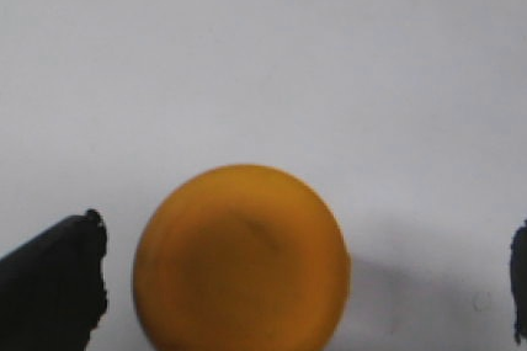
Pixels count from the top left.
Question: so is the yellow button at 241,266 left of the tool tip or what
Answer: Yes

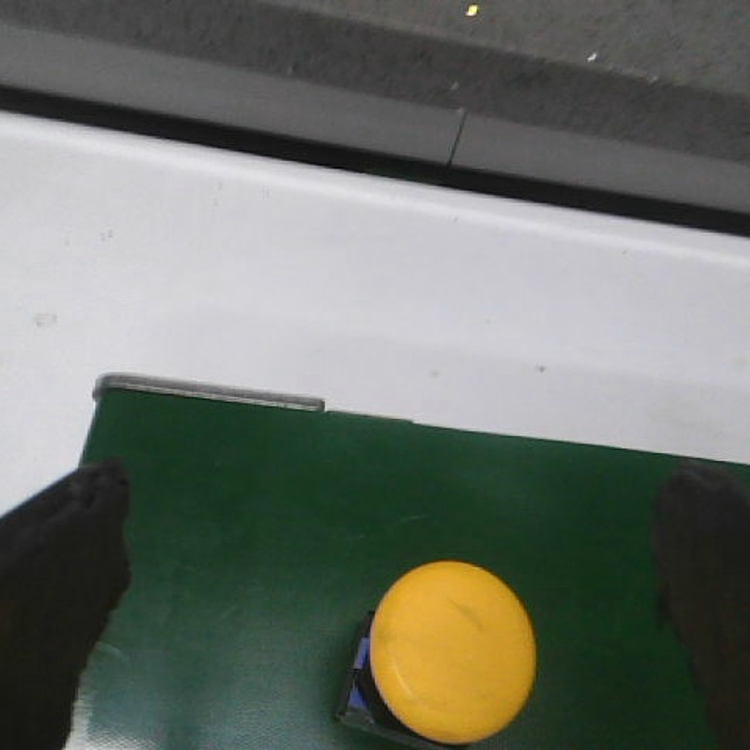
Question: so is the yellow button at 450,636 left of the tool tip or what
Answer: No

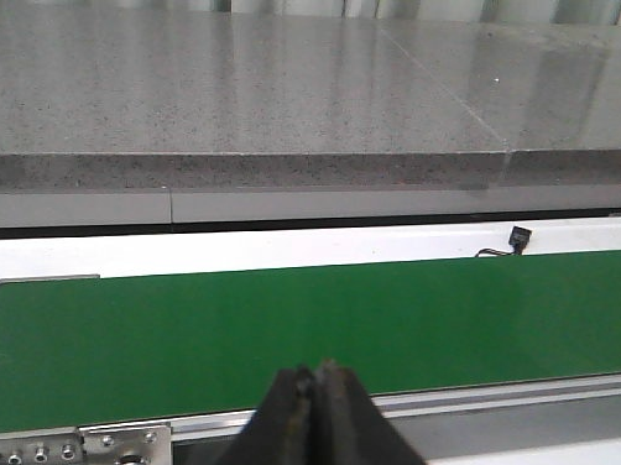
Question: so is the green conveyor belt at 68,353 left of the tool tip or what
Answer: Yes

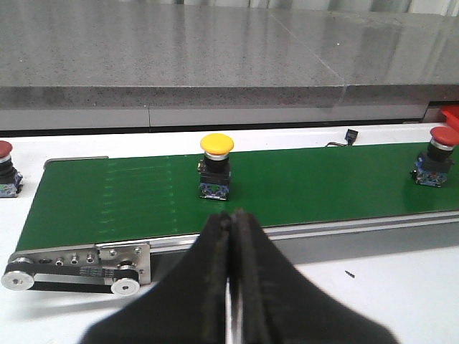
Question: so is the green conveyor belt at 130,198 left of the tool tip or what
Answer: Yes

